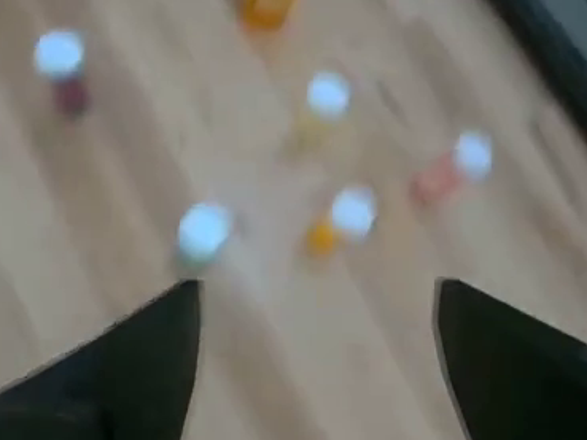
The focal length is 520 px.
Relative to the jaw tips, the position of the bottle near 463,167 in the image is higher.
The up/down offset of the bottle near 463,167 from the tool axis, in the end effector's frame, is 1.5 in down.
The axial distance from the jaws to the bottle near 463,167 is 9.0 in.
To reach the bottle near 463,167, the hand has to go right.
